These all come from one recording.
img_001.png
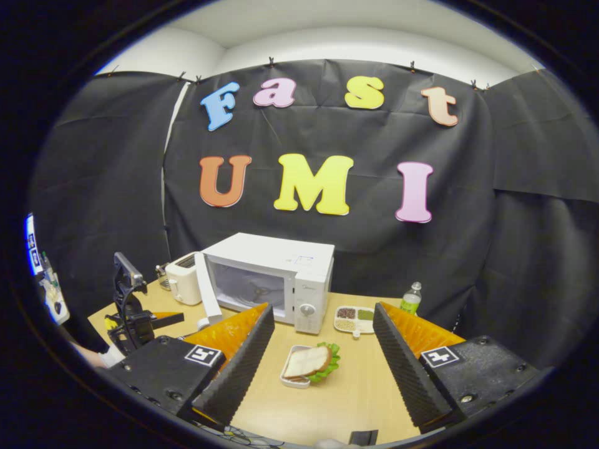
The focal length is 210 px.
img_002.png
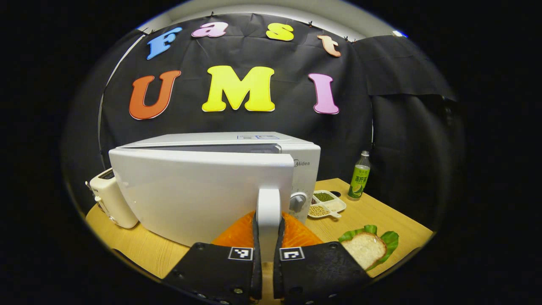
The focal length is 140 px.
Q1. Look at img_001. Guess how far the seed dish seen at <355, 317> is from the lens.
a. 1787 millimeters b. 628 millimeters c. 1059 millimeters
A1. b.

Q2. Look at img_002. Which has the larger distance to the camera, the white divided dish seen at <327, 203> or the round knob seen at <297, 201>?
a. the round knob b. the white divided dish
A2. b.

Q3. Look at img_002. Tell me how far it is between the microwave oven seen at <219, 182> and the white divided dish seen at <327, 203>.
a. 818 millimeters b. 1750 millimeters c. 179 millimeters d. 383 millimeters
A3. d.

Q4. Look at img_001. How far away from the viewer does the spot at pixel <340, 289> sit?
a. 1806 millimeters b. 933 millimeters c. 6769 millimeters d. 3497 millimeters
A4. b.

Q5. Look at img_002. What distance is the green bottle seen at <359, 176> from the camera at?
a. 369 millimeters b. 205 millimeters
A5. a.

